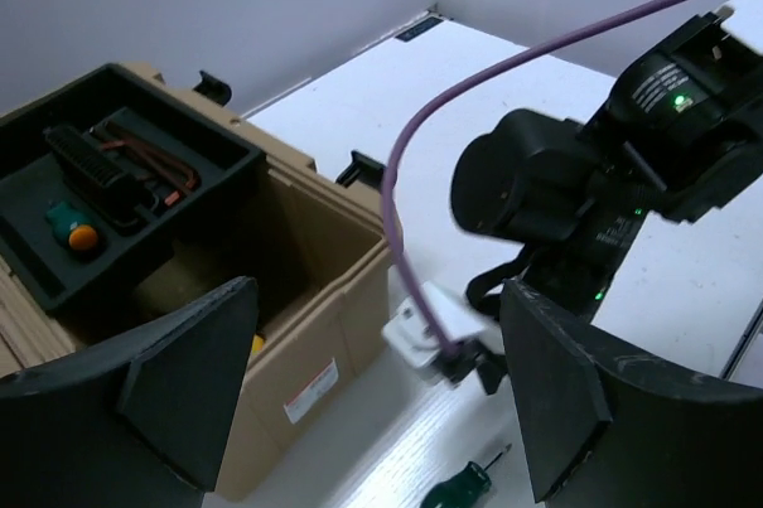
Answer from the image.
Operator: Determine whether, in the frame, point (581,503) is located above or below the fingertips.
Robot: In the frame, point (581,503) is below the fingertips.
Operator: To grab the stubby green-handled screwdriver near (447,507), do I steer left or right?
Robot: Horizontally, the stubby green-handled screwdriver near (447,507) is offset from the gripper to the right.
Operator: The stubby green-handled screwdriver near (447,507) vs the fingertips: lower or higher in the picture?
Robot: In the picture, the stubby green-handled screwdriver near (447,507) appears lower than the fingertips.
